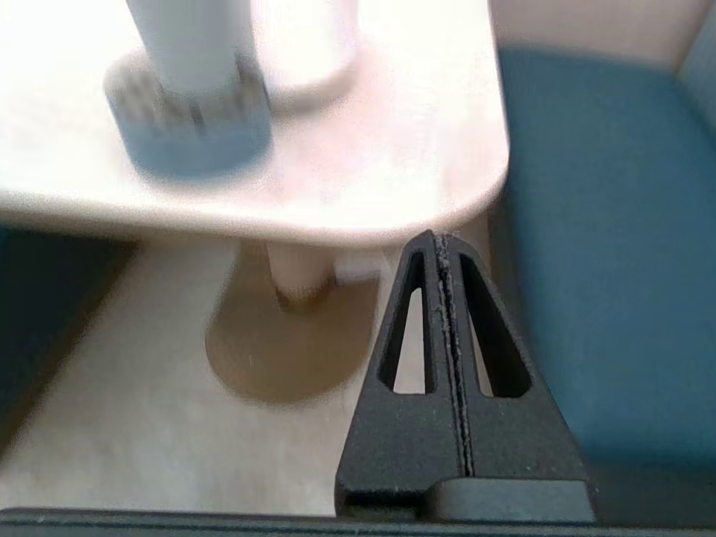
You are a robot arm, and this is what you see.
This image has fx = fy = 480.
Say which is more distant from the camera: point (529, 154) or the cup at (186, 37).
Answer:
That would be point (529, 154).
distance from camera to point (683, 473)?
Answer:
23.4 in, roughly.
How far is point (659, 243) from me, looking through this camera?
Answer:
It's about 31.9 in away.
Depth of point (633, 205) from the viewer?
Answer:
Its depth is about 34.5 in.
